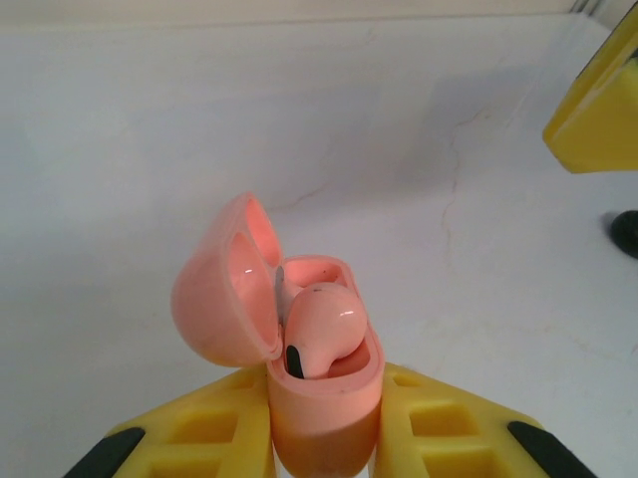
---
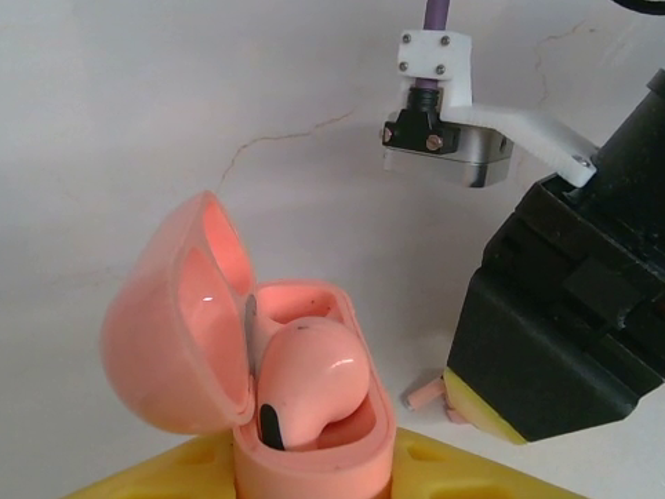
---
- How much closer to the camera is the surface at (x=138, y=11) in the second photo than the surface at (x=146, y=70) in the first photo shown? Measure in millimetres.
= 64
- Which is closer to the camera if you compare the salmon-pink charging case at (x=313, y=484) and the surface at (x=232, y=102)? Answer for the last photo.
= salmon-pink charging case at (x=313, y=484)
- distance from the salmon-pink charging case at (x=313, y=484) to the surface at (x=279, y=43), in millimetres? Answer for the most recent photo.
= 315
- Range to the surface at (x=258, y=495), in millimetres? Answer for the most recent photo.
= 65
